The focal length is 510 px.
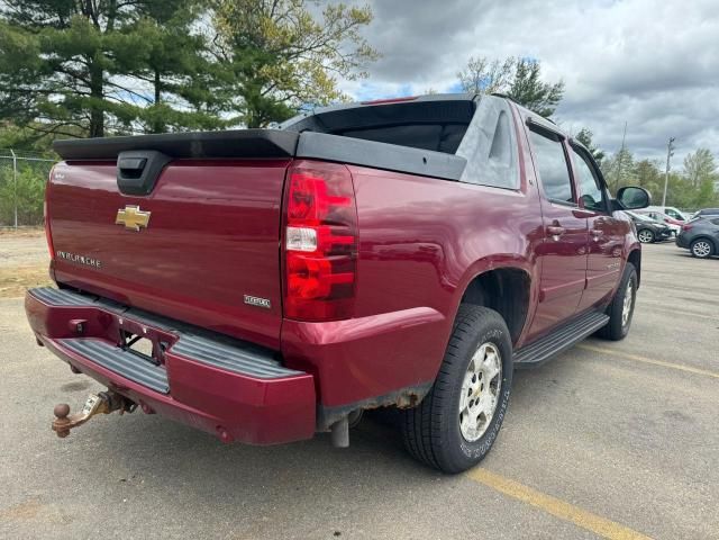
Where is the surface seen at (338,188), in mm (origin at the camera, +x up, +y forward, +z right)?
(289, 1826, -74)

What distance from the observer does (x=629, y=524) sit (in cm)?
227

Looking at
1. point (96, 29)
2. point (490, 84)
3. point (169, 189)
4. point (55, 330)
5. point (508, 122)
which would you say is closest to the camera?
point (169, 189)

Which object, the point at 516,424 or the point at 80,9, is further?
the point at 80,9

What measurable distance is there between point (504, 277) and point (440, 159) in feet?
3.33

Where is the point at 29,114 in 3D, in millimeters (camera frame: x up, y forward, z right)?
(5539, 18328, -11737)

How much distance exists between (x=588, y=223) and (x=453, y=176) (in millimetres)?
2041

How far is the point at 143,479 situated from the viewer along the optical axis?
2.51 metres

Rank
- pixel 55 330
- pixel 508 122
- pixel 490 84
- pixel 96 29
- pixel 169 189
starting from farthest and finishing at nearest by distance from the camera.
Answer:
pixel 490 84 > pixel 96 29 > pixel 508 122 > pixel 55 330 > pixel 169 189

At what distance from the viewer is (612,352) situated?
498 centimetres

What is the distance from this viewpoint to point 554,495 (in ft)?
8.10

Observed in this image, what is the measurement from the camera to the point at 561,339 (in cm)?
375

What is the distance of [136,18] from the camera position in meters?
19.1

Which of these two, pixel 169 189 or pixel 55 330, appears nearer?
pixel 169 189

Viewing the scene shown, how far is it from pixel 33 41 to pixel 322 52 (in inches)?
449

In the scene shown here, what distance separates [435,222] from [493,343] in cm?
90

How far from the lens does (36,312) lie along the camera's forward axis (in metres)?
2.67

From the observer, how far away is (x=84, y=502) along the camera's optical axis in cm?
231

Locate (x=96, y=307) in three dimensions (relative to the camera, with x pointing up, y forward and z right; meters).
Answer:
(-0.19, 2.60, -1.33)

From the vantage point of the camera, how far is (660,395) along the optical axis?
152 inches

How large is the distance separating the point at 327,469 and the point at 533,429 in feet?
4.46

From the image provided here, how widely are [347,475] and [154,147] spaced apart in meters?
1.81

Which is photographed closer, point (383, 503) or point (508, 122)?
point (383, 503)
